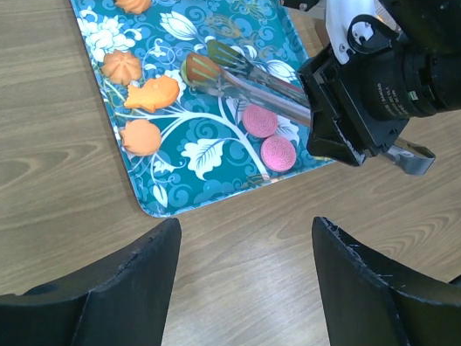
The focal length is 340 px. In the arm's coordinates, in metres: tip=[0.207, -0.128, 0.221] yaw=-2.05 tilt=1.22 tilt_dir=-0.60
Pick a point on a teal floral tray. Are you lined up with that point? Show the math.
Teal floral tray: pixel (206, 162)
Spot straight below the gripper: (184, 266)
Offset right in the picture ~ 0.017 m
Offset up in the picture ~ 0.110 m
Picture right, in the arm's axes = (cos(yaw), sin(yaw)) = (cos(-2.05), sin(-2.05)) = (-0.461, -0.887)
Picture up, in the arm's axes = (-sin(yaw), cos(yaw)) = (0.887, -0.461)
Move = offset right * picture right + offset up * picture up = 0.017 * (-0.461, -0.887) + 0.110 * (0.887, -0.461) = (0.090, -0.066) m
New position = tip + move = (0.207, -0.128) + (0.090, -0.066) = (0.297, -0.194) m
Distance to move = sqrt(0.090**2 + (-0.066)**2) = 0.112 m
Lined up (within 0.02 m)? 0.112 >= 0.02, so no
